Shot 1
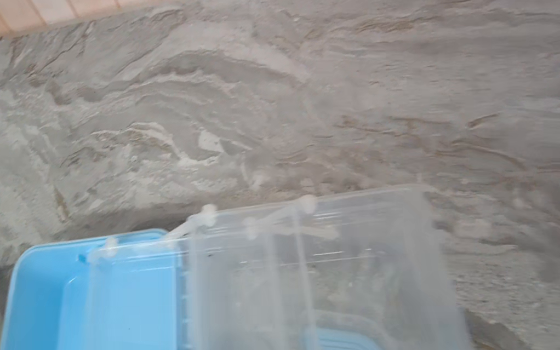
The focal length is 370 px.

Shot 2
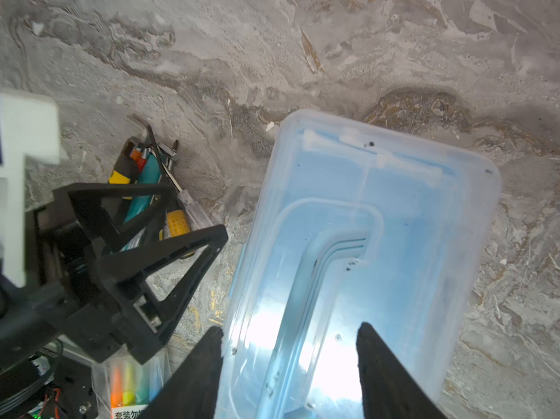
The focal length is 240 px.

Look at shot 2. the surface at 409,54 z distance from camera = 258mm
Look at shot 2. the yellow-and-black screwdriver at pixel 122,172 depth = 289mm
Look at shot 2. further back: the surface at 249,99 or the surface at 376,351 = the surface at 249,99
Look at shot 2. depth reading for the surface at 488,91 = 243mm
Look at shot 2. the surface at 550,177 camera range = 232mm
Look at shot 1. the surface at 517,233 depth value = 336mm
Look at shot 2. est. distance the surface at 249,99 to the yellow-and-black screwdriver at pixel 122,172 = 174mm
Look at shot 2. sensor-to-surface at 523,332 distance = 235mm
